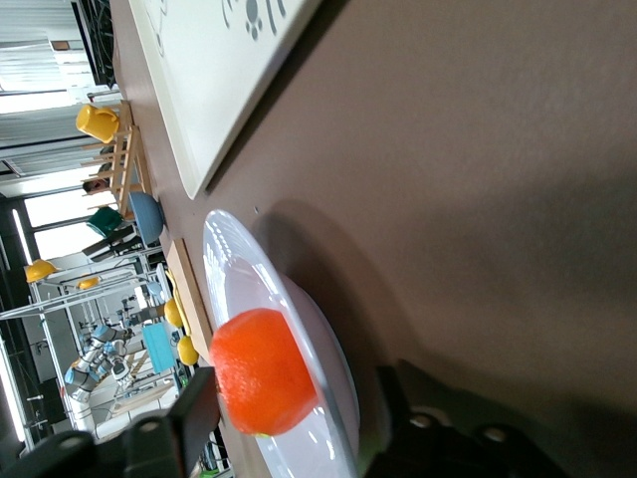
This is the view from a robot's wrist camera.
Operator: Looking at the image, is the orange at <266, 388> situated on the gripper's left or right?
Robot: left
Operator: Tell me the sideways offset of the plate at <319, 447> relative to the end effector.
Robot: right 1.1 centimetres
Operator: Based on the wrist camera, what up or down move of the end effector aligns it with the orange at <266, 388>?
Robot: down 1.9 centimetres
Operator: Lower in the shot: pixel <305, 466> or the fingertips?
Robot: pixel <305, 466>
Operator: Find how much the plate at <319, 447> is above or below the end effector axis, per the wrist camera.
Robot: down 7.5 centimetres
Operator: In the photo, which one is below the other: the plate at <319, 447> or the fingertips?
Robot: the plate at <319, 447>
